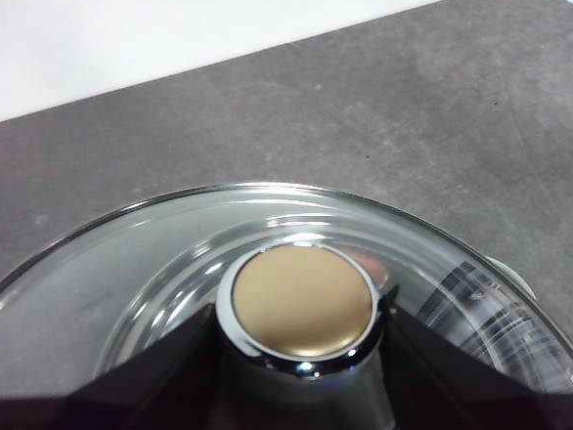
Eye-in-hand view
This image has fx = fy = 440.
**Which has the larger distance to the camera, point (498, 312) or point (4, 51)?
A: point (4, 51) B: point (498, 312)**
A

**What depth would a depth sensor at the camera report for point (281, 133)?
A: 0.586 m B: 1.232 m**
A

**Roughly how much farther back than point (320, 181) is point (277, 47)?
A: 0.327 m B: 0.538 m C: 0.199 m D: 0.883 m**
C

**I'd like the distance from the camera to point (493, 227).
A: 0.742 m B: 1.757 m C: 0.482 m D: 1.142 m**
C

